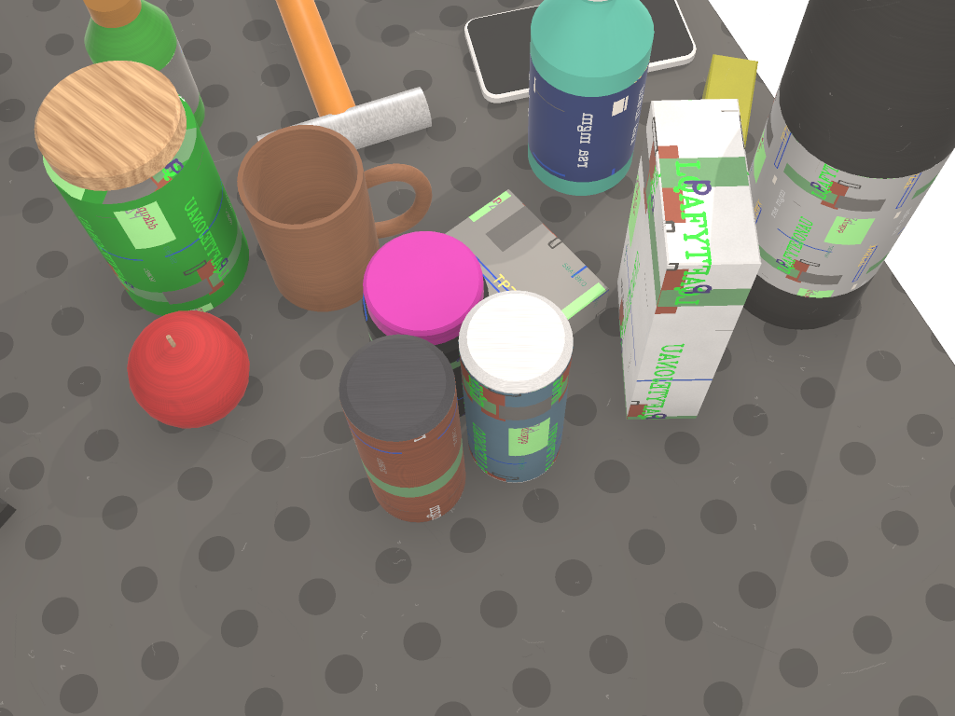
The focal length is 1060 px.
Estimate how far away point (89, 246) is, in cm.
66.9
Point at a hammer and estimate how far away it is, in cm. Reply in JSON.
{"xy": [336, 90], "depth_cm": 68.6}
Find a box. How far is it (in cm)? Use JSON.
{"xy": [685, 255], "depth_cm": 45.1}
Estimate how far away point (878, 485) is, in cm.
58.8
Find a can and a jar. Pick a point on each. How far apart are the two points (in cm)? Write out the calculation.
Can: pixel (515, 383), depth ≈ 47.5 cm
Jar: pixel (143, 185), depth ≈ 52.8 cm
Offset in the image plane ≈ 20.9 cm
Depth offset = 52.8 - 47.5 = 5.3 cm
Straight-line distance = √(offset in the image plane² + depth offset²) = √(20.9² + 5.3²) = 21.6 cm
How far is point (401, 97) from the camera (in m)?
0.68
